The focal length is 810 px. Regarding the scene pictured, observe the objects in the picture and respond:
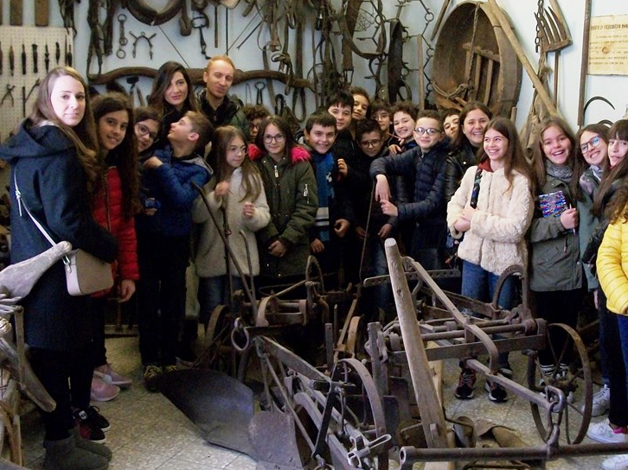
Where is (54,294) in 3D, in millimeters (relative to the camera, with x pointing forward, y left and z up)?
(3142, 999, -228)

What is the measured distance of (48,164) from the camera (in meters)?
3.08

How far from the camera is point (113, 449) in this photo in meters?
3.63

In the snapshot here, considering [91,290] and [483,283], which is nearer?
[91,290]

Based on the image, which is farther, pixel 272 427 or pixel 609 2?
pixel 609 2

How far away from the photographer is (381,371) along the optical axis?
3.11 metres

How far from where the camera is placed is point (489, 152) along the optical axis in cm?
416

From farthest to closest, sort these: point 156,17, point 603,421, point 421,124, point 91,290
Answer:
point 156,17
point 421,124
point 603,421
point 91,290

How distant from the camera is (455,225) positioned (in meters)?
4.29

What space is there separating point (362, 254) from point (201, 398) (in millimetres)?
1424

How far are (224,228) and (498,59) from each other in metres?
2.67

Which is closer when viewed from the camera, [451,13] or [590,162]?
[590,162]

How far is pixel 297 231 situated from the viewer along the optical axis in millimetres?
4533

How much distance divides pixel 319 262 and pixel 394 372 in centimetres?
170

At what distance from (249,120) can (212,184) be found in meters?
1.20

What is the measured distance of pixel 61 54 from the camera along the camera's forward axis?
5.77 metres

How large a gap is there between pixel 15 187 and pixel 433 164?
2.47 m

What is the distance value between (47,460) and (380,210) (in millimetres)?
2371

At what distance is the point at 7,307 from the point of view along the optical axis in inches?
112

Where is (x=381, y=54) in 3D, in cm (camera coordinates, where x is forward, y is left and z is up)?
(660, -56, 148)

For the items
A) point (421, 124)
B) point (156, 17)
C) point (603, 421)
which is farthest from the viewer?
point (156, 17)

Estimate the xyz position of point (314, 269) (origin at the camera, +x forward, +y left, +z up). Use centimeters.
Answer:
(479, 0, -20)

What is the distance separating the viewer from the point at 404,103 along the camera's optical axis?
5.38m
